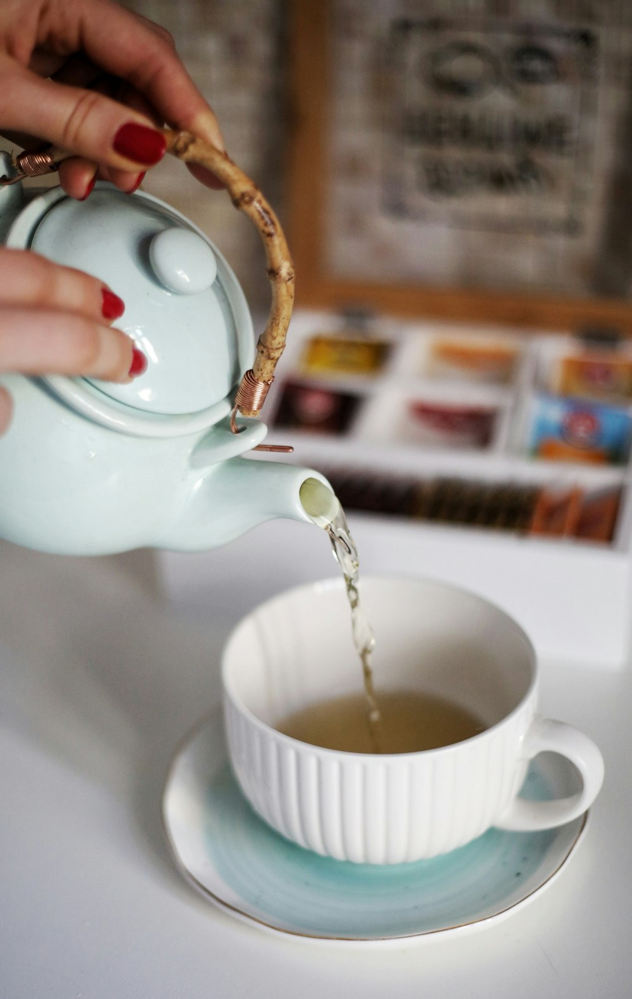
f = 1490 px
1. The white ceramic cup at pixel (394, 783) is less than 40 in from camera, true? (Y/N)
Y.
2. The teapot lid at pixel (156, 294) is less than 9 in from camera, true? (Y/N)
N.
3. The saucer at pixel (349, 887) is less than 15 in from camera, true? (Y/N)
N.
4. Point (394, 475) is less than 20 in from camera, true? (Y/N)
N.
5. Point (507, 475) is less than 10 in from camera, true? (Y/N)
N.
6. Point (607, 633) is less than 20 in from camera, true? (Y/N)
N.
